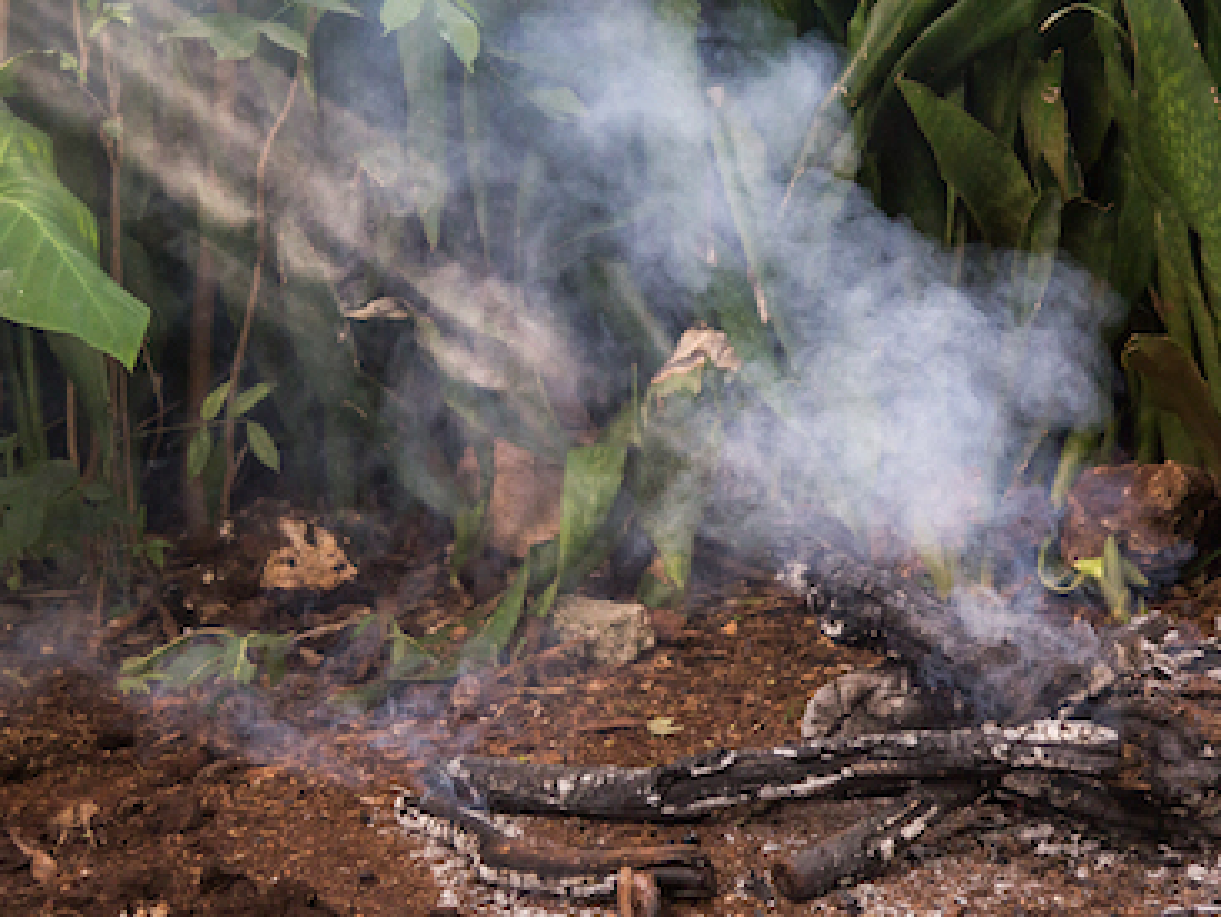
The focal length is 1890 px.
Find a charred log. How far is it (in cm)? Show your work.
Pixel: (869, 845)
Edge pixels: (775, 888), (979, 785)
Size in the image = sqrt((979 - 775)**2 + (888 - 785)**2) = 229 px
Actual size ~ 17.4 cm
Distance from the camera = focal length * actual size / size in the image = 1890 * 17.4 / 229 = 143.6 cm
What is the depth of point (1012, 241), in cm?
179.3
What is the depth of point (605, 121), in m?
1.939
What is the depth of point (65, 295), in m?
1.415
